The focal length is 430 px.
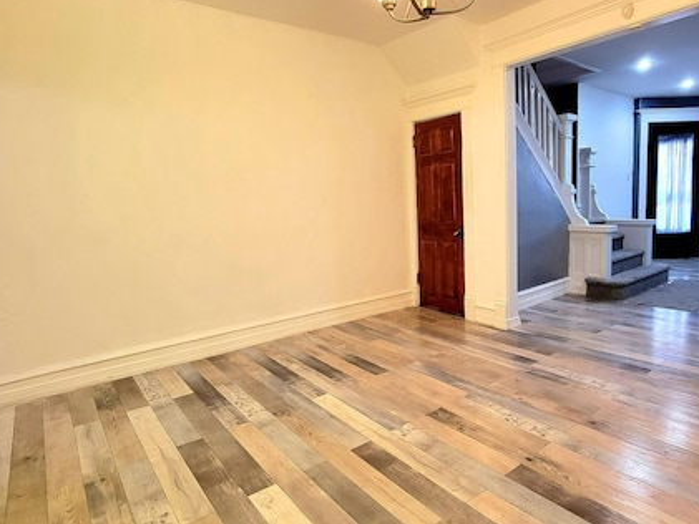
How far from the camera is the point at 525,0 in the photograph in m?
3.36

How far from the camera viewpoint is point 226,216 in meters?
4.00

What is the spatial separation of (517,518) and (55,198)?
11.7ft

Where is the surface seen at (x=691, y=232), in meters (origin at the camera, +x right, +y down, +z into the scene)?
(6.70, -0.57, 7.56)

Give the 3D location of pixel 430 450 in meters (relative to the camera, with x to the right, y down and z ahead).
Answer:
(0.45, 1.00, 2.31)

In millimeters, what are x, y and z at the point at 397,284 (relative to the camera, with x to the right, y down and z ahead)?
(621, 254, 5161)

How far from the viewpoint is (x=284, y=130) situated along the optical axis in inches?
165

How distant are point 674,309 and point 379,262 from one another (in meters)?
3.35

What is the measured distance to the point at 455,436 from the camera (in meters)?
2.41

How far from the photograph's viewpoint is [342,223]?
184 inches

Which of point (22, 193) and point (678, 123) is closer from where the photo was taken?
point (22, 193)

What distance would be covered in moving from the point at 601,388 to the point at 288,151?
11.0 feet

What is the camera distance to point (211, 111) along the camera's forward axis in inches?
150

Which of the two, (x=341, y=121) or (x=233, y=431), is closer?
(x=233, y=431)

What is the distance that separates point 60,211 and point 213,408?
184cm

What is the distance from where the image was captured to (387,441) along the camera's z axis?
2.43m

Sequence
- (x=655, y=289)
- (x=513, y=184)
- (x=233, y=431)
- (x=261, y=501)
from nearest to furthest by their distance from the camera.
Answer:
(x=261, y=501), (x=233, y=431), (x=513, y=184), (x=655, y=289)

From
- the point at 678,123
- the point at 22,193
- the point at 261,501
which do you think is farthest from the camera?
the point at 678,123

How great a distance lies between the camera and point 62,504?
2.21 m

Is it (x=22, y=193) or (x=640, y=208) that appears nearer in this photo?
(x=22, y=193)

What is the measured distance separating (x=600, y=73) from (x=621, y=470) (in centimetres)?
620

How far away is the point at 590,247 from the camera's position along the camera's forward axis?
203 inches

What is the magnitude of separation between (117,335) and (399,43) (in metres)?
3.82
